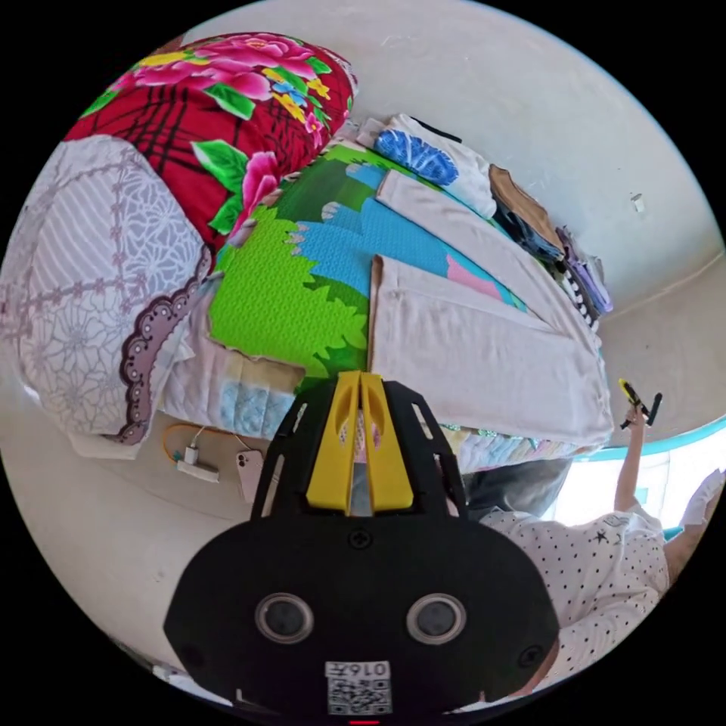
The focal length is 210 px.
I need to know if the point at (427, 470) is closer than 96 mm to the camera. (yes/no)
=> yes
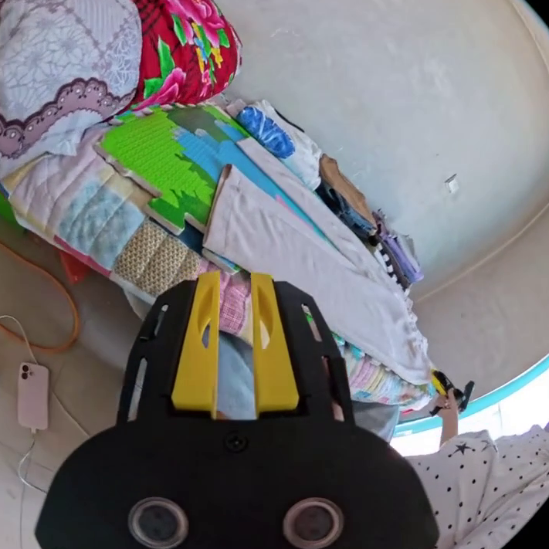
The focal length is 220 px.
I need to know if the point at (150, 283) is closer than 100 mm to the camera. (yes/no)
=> no
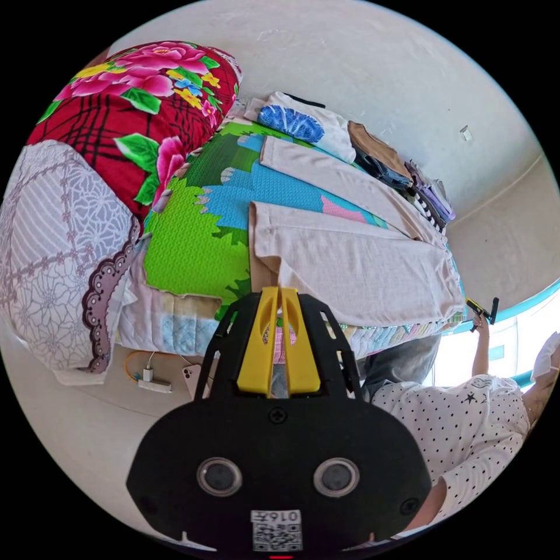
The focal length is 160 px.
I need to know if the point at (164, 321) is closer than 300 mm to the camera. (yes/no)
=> yes
